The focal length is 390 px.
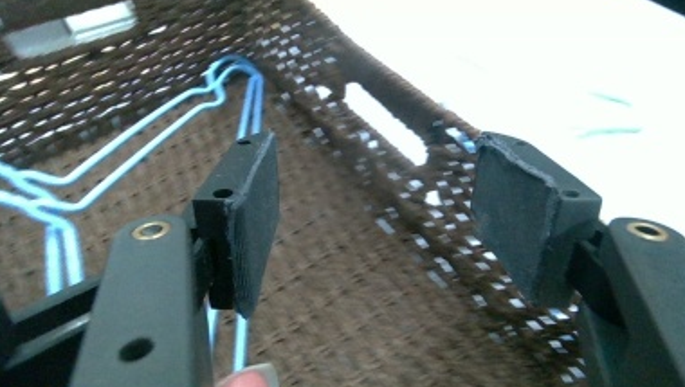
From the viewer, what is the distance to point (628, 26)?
0.484 meters

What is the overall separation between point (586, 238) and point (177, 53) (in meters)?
0.340

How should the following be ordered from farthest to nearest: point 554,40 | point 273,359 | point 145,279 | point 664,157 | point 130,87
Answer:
point 554,40 → point 664,157 → point 130,87 → point 273,359 → point 145,279

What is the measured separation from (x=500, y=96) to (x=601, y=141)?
10.1 centimetres

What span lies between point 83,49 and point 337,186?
0.689 feet

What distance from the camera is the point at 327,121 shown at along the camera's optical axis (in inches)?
11.48

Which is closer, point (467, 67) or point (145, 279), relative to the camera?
point (145, 279)

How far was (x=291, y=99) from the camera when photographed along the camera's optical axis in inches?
13.29

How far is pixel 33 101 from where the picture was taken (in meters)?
0.284

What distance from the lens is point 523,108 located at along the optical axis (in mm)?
378

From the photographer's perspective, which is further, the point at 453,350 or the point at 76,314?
the point at 453,350

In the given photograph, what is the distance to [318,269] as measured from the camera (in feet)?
0.856

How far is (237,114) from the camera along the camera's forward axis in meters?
0.342

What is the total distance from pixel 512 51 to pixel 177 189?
382 millimetres

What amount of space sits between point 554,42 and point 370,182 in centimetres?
33.1

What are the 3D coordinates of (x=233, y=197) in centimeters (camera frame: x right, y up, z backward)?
(-2.2, -0.1, -7.8)

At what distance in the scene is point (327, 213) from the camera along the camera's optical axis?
11.33 inches

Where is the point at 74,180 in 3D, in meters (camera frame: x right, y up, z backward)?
(-0.197, 0.009, -0.289)

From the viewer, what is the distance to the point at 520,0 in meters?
0.508

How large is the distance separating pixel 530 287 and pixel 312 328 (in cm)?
17.2

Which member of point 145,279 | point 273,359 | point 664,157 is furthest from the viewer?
point 664,157

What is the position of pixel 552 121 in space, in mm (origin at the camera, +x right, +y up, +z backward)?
(202, 69, -370)

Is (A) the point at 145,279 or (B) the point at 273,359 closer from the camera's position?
(A) the point at 145,279
